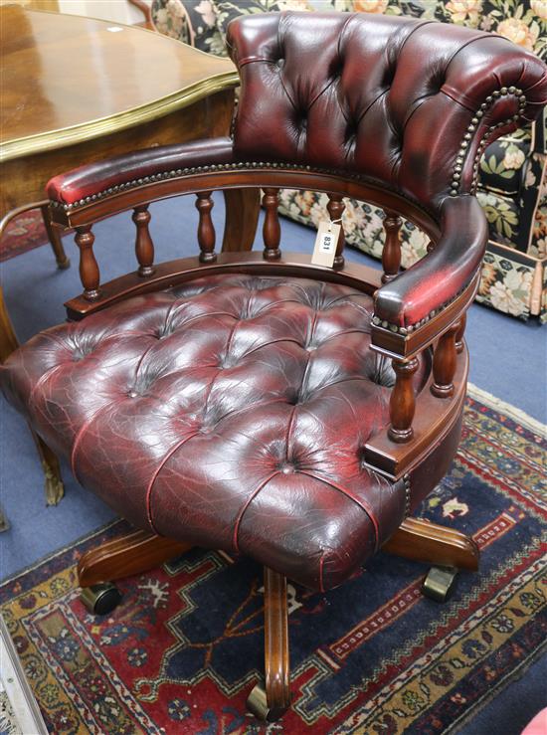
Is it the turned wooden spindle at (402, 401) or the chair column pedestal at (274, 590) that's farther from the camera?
The chair column pedestal is further away.
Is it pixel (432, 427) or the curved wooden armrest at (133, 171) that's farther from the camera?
The curved wooden armrest at (133, 171) is further away.
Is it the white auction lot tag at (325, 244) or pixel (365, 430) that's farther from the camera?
The white auction lot tag at (325, 244) is further away.
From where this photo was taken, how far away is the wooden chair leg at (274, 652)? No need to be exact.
The camera is 60 in from the wooden chair leg at (274, 652).
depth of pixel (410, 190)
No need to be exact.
Somewhere near 61 in.
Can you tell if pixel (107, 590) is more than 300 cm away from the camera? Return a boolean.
False
